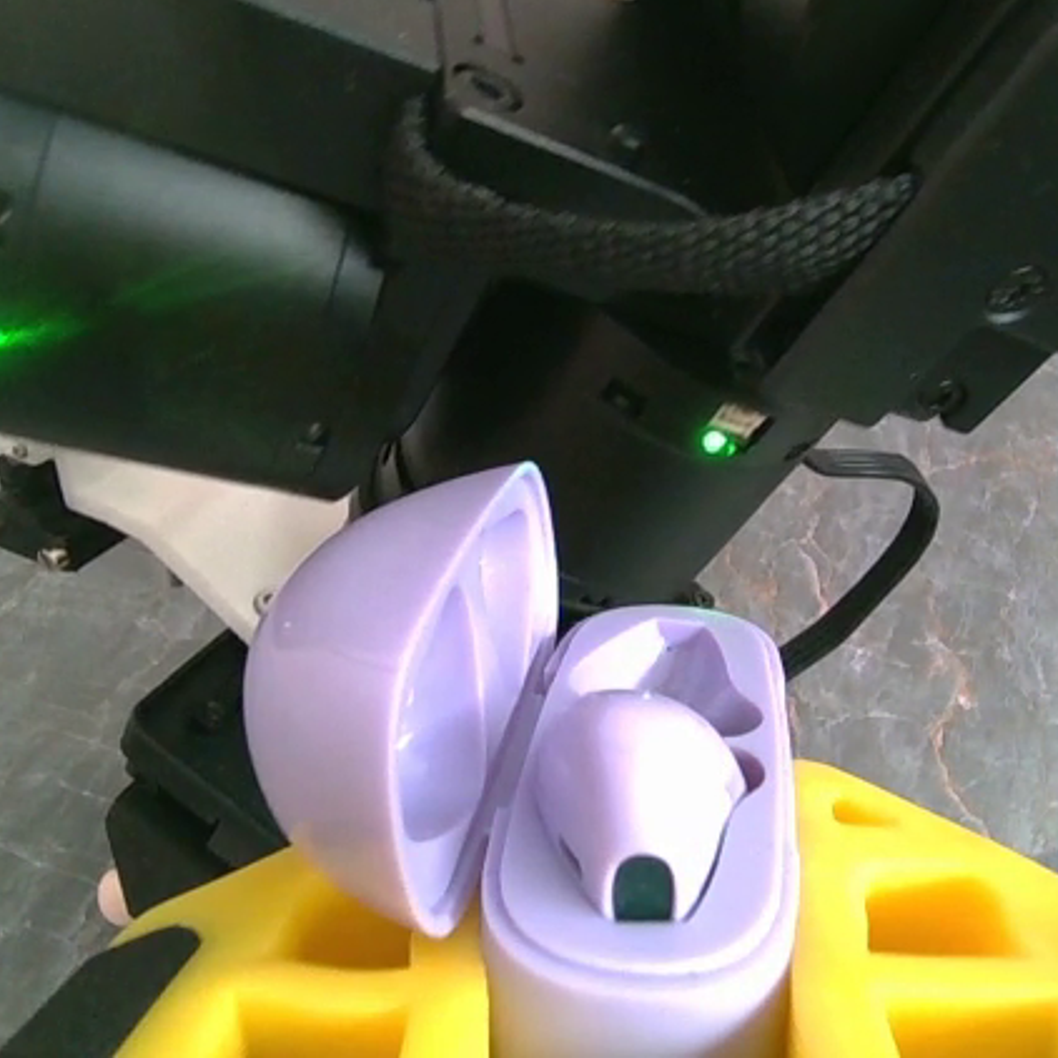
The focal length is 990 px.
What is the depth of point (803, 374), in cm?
10.4
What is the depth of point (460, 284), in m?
0.111
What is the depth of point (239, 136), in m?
0.097
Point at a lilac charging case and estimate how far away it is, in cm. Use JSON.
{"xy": [407, 663], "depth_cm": 5.7}
